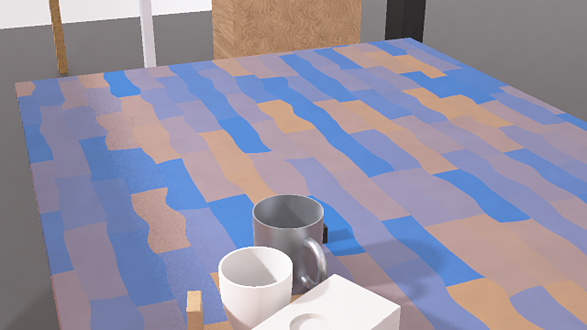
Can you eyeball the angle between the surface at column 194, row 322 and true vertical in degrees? 0 deg
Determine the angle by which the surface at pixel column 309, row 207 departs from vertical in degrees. 0 deg
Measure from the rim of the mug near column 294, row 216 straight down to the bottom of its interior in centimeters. 8.4 centimeters
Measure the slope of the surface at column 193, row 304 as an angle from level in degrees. 0 deg
